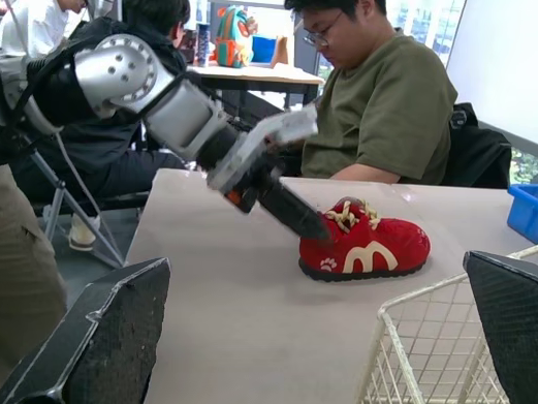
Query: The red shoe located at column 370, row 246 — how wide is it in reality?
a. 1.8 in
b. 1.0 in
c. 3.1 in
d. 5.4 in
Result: c. 3.1 in
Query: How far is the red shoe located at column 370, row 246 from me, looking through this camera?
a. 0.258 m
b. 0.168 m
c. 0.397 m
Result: c. 0.397 m
